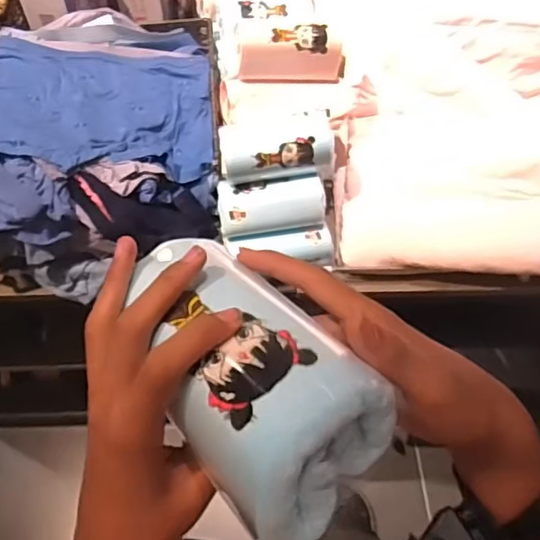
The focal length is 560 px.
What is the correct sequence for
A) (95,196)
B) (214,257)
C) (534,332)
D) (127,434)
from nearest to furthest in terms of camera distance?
(127,434) → (214,257) → (95,196) → (534,332)

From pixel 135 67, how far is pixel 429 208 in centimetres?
53.4

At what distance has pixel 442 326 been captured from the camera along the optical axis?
4.332 ft

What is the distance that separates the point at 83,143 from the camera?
0.783 meters

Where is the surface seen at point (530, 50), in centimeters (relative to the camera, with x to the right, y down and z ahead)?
(44.7, -38.6, 96.8)

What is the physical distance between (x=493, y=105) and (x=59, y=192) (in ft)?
2.546

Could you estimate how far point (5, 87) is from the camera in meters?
0.799

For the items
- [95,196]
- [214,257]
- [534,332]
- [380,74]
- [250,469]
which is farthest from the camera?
[534,332]

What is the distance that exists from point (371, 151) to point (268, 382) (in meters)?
0.744

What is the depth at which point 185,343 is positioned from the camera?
26.5 centimetres

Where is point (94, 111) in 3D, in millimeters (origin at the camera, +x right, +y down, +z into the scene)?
(-276, -250, 824)

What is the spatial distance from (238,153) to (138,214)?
0.564 ft

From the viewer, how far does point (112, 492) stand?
0.958 ft

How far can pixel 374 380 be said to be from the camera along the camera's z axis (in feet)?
0.882

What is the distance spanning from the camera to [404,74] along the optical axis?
953 millimetres

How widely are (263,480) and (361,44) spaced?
910 millimetres

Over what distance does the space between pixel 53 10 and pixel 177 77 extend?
0.262 meters

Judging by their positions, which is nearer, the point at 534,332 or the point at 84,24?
the point at 84,24

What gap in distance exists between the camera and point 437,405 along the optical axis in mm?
289

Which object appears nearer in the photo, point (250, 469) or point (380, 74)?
point (250, 469)

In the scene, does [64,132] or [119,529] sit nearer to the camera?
[119,529]

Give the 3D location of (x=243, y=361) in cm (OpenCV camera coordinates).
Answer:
(-1.4, 4.1, 27.1)

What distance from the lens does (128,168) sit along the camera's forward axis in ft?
2.621
